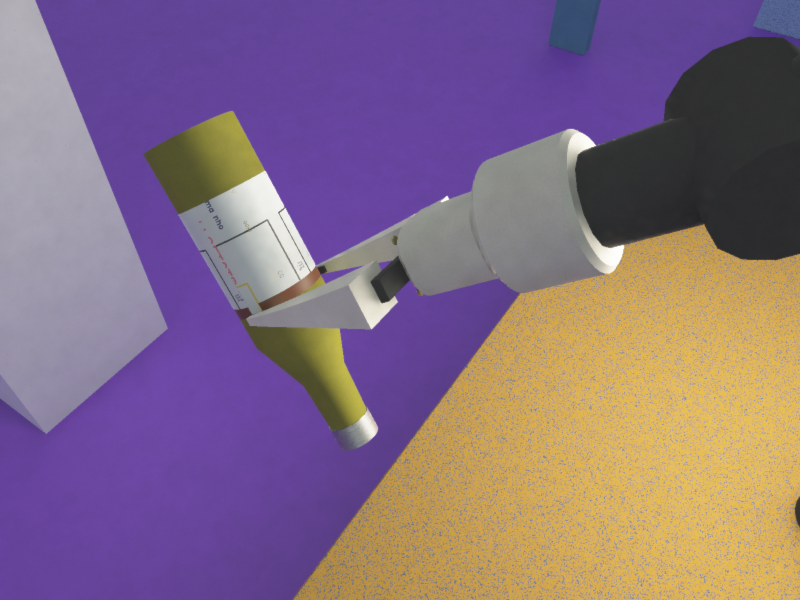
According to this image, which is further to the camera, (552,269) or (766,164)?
(552,269)

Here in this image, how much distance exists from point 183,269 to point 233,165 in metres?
1.488

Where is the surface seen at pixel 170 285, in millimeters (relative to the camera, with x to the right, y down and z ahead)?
(-602, -38, 1764)

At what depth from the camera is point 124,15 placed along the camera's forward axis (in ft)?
8.943

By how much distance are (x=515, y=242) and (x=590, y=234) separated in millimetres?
33

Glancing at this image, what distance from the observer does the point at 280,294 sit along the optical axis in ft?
1.349

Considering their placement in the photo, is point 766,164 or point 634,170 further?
point 634,170

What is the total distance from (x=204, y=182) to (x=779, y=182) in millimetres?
291

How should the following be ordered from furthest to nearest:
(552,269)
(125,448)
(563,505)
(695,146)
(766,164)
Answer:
(125,448), (563,505), (552,269), (695,146), (766,164)

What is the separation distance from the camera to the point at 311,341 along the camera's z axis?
0.425 m

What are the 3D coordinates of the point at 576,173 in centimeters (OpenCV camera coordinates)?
(7.8, -5.6, 29.7)

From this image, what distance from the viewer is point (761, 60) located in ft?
0.853

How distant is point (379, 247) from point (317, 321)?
86 millimetres

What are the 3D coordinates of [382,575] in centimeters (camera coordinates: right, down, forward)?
(-1.8, 27.8, 67.7)

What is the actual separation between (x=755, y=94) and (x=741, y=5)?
3118mm

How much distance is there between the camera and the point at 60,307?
1.351 m

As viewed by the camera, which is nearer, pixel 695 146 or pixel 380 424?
pixel 695 146

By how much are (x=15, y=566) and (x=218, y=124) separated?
1255 mm

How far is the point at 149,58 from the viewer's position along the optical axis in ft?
8.232

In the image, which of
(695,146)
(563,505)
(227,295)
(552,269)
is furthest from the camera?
(563,505)

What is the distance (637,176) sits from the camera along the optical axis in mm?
279

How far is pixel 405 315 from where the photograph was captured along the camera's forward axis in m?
1.704

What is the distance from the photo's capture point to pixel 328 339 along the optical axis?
43.3 cm
